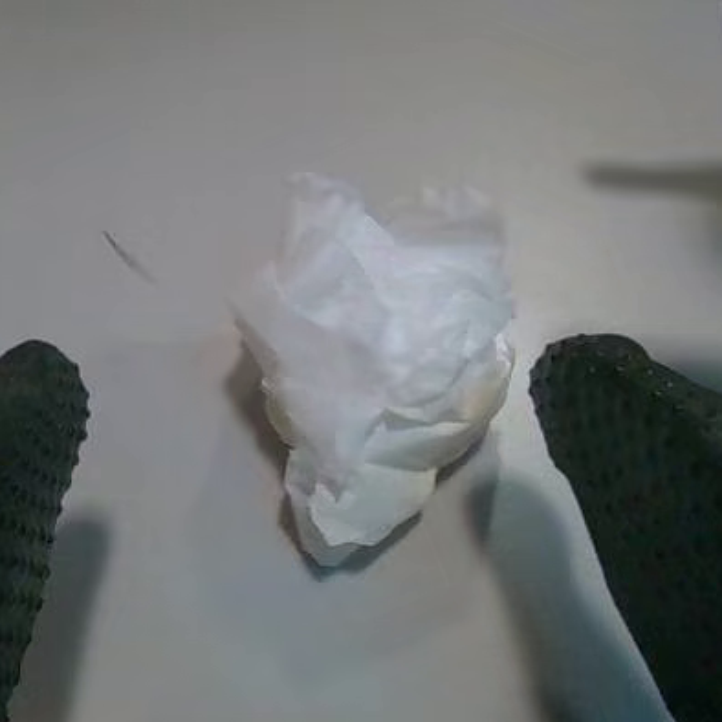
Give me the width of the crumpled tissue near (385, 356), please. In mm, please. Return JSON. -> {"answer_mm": 43}
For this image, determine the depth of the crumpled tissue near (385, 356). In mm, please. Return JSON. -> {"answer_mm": 116}
